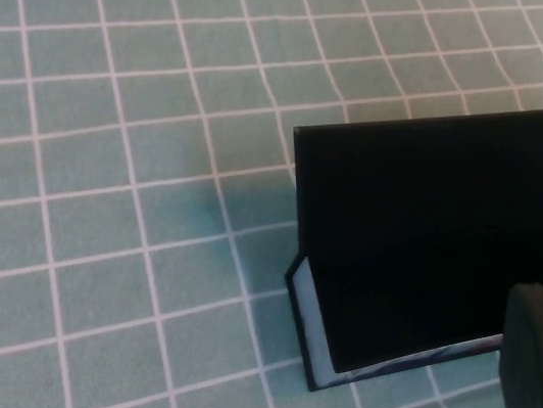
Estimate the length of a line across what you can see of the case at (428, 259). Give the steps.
Real size ≈ 13.6 cm
Edges: (412, 119), (440, 361)
Apparent size = √((440 - 412)² + (361 - 119)²) = 244 px
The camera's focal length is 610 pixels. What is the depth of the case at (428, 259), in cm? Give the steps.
Depth = focal length × real size / apparent size = 610 × 13.6 / 244 = 34.0 cm
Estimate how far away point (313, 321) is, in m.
0.33
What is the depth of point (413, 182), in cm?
33.8
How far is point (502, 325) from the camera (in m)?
0.34
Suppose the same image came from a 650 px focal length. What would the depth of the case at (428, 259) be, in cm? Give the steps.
Depth = focal length × real size / apparent size = 650 × 13.6 / 244 = 36.2 cm
